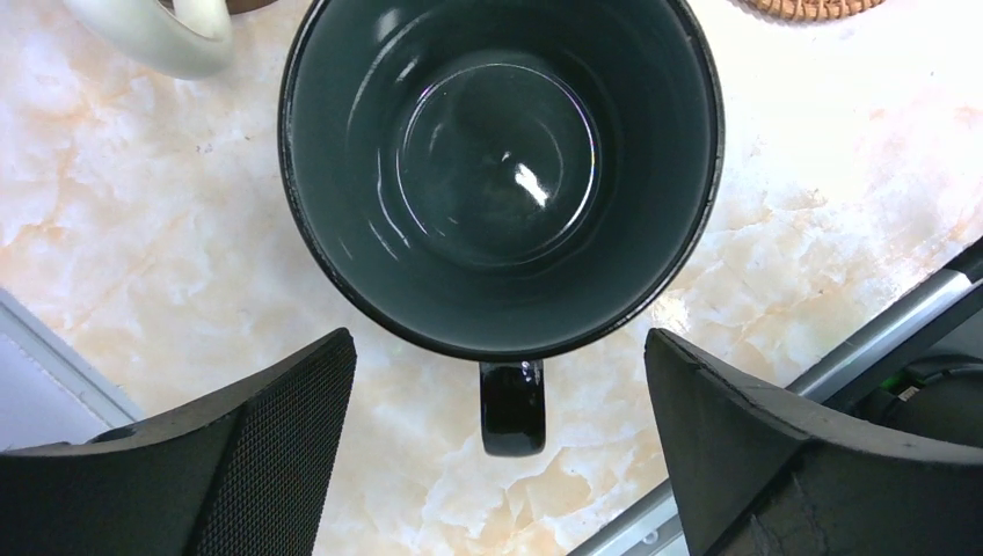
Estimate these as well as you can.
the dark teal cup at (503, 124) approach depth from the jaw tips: 7.5 cm.
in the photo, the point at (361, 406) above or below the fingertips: Below.
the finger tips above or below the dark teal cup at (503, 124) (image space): Below.
